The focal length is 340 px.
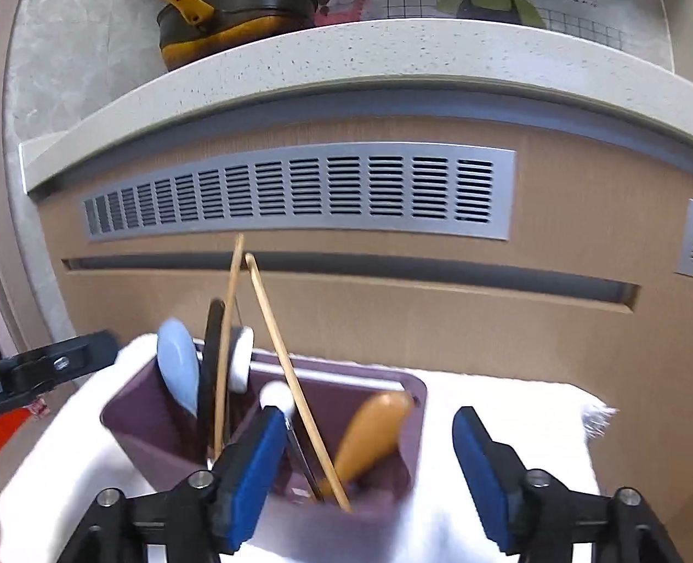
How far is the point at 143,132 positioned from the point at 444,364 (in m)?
0.435

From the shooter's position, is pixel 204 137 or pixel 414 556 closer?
pixel 414 556

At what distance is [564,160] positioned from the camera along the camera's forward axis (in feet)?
0.752

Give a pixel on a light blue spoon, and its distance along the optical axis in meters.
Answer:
(177, 369), 0.198 meters

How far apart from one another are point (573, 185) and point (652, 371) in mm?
244

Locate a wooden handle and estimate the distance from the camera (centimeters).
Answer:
(369, 434), 16.4 centimeters

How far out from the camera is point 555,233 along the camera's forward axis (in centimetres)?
25.6

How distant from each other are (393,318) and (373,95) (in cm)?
21.5

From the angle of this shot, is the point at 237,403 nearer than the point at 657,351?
Yes

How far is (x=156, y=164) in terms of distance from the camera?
0.344m

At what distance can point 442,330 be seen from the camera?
0.325 meters

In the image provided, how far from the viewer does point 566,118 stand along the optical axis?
214mm

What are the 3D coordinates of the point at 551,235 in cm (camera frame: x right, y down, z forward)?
(17.9, -4.5, 25.7)

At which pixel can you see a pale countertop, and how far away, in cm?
(369, 61), 22.4 cm

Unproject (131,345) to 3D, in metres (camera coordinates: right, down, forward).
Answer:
(-0.310, 0.081, 0.406)

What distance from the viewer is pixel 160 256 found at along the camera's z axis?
412 millimetres

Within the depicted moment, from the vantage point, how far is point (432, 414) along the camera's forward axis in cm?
28.5

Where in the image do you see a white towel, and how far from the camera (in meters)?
[507, 407], 0.281 meters

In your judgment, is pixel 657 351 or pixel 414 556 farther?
pixel 657 351

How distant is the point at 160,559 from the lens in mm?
153

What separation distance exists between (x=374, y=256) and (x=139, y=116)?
311mm

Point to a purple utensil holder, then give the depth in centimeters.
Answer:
[315, 532], 12.7 centimeters
